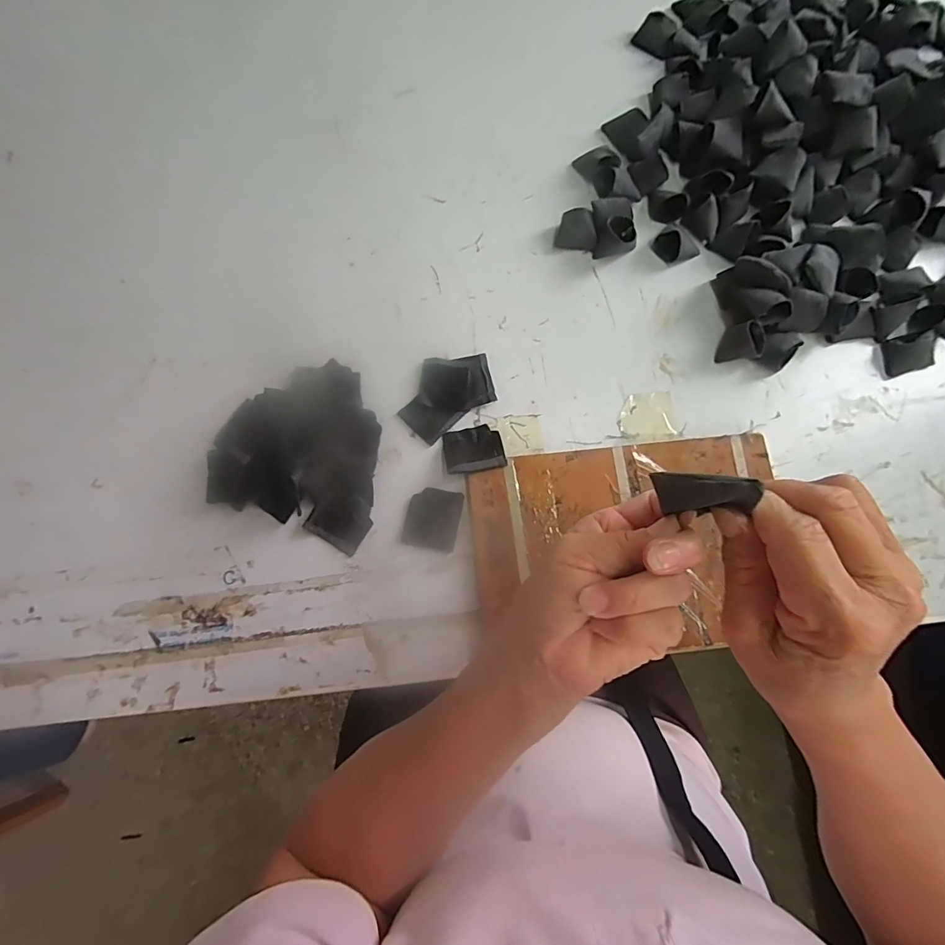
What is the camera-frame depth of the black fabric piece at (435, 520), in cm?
41.8
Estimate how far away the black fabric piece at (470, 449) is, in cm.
42.8
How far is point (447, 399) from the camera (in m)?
0.439
